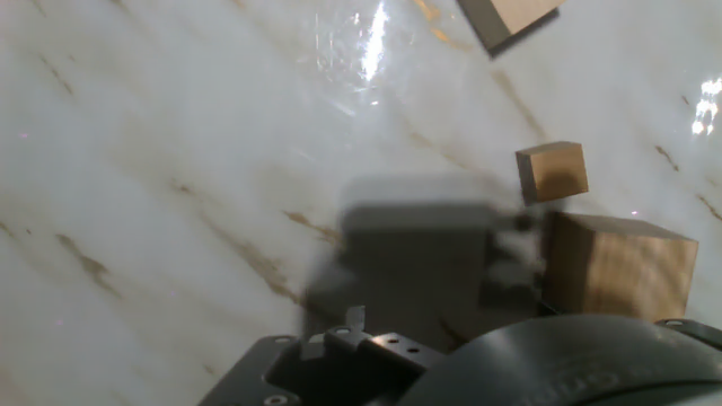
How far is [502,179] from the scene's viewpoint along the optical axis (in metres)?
0.328

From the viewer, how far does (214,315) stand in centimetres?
34.1

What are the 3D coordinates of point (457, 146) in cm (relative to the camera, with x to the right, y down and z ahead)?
(5.7, -3.8, 32.4)

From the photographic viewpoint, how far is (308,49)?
1.028 ft

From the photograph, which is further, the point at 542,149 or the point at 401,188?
the point at 401,188

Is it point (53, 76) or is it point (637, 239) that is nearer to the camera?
point (637, 239)

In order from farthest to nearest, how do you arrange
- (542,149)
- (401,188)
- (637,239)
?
1. (401,188)
2. (542,149)
3. (637,239)

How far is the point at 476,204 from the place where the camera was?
1.083 feet

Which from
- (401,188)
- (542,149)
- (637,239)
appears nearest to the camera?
(637,239)

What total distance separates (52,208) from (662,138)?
0.391 meters

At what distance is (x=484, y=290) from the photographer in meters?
0.339

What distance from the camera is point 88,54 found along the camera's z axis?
1.025 ft

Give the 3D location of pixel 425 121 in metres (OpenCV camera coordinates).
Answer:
(0.036, -0.053, 0.321)

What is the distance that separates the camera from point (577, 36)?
0.314 meters

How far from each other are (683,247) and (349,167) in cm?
19.5

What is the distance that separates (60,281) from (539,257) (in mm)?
315

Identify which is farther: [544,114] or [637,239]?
[544,114]

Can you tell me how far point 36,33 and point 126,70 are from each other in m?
0.058

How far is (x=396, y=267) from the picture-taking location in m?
0.336

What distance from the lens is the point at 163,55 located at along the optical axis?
1.027 ft

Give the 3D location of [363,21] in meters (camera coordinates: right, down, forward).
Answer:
(-0.003, -0.111, 0.311)

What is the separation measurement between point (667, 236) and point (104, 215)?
1.112 feet

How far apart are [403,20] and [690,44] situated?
0.178m
